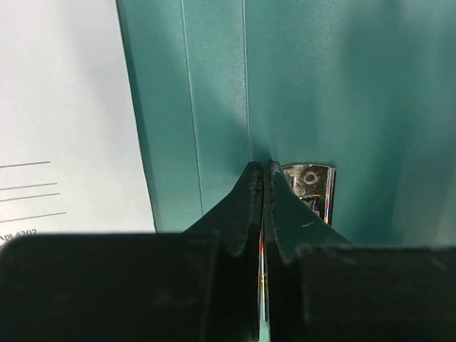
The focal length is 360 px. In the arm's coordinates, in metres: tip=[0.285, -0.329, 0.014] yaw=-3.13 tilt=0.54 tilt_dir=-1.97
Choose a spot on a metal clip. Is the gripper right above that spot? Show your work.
Metal clip: pixel (313, 183)
Going straight down, the gripper lands at: (260, 171)
Gap right in the picture ≈ 0.021 m
Gap up in the picture ≈ -0.006 m
Picture right, in the arm's axes = (cos(yaw), sin(yaw)) = (cos(-3.13), sin(-3.13)) = (-1.000, -0.012)
Picture up, in the arm's axes = (-sin(yaw), cos(yaw)) = (0.012, -1.000)
Move = gap right × picture right + gap up × picture up = 0.021 × (-1.000, -0.012) + (-0.006) × (0.012, -1.000) = (-0.021, 0.006) m
New position = tip + move = (0.285, -0.329) + (-0.021, 0.006) = (0.264, -0.323) m
Distance to move = √((-0.021)² + 0.006²) = 0.022 m
Lined up (within 0.02 m)? 0.022 ≥ 0.02, so no
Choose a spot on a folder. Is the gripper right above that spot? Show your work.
Folder: pixel (379, 39)
Going straight down, the gripper lands at: (260, 171)
Gap right in the picture ≈ 0.044 m
Gap up in the picture ≈ 0.052 m
Picture right, in the arm's axes = (cos(yaw), sin(yaw)) = (cos(-3.13), sin(-3.13)) = (-1.000, -0.012)
Picture up, in the arm's axes = (-sin(yaw), cos(yaw)) = (0.012, -1.000)
Move = gap right × picture right + gap up × picture up = 0.044 × (-1.000, -0.012) + 0.052 × (0.012, -1.000) = (-0.043, -0.053) m
New position = tip + move = (0.285, -0.329) + (-0.043, -0.053) = (0.242, -0.382) m
Distance to move = √((-0.043)² + (-0.053)²) = 0.068 m
Lined up (within 0.02 m)? 0.068 ≥ 0.02, so no
